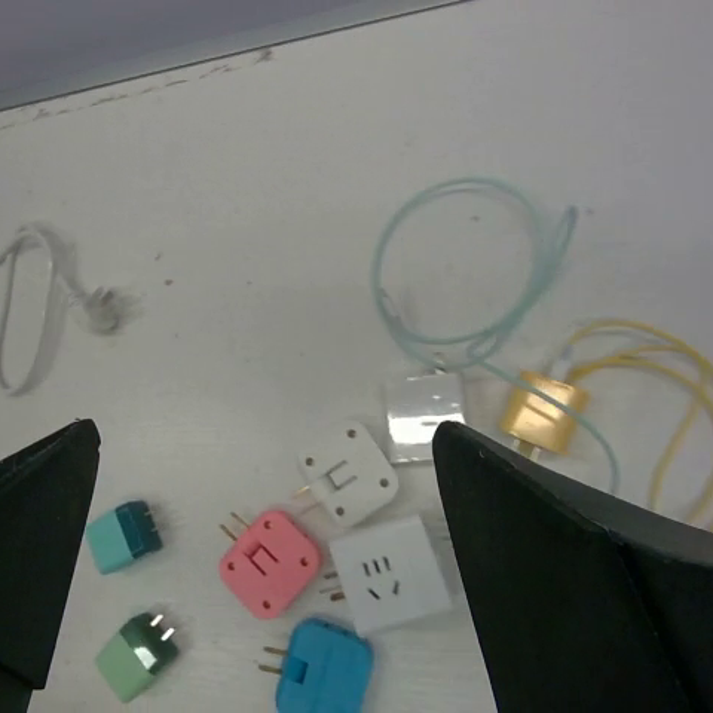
Q: how much left or right till im lined up with the blue plug at (329, 661)
Measure in centimetres. Roughly is fine.
A: Close to 4 centimeters right.
Q: Give me the fingertip distance to the pink adapter at (274, 560). Measure in centimetres. Roughly is fine.
A: 28 centimeters from the fingertips.
